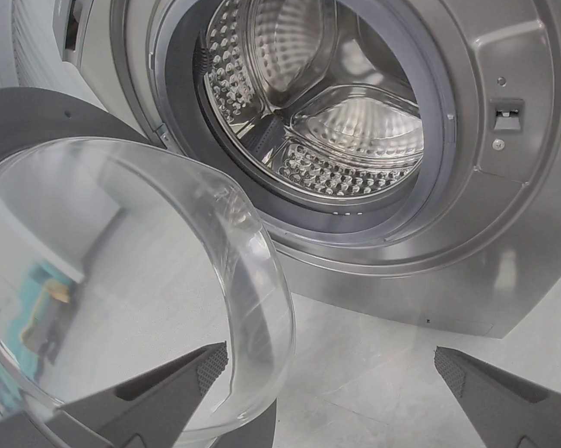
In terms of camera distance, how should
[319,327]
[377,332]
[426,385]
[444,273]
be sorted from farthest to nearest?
[319,327] → [377,332] → [426,385] → [444,273]

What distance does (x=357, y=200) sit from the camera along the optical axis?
307 millimetres

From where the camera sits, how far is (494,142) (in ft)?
0.329

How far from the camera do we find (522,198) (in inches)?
4.20

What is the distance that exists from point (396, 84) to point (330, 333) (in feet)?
1.887

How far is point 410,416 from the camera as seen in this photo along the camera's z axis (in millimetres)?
298

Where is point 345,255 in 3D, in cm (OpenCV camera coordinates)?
(9.4, 4.7, 31.8)

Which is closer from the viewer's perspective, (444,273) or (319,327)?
(444,273)

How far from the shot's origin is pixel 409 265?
0.811 ft

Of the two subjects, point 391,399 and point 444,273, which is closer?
point 444,273

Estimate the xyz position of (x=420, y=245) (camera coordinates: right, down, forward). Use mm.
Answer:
(150, 23, 212)

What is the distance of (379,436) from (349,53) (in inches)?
29.09

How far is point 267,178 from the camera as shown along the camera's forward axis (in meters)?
0.380

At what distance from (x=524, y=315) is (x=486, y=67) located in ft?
1.154

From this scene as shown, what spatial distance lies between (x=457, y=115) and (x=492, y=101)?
2.4 cm

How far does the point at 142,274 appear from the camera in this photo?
1391 mm

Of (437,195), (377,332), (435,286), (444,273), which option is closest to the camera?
(437,195)

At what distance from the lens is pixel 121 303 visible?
4.322 feet

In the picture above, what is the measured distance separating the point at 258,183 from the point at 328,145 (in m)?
0.205

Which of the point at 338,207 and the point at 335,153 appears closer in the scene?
the point at 338,207

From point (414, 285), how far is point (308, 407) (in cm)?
39.0

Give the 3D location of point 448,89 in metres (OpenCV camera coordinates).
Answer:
(0.094, -0.083, 0.097)

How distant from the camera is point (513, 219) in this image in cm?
12.2
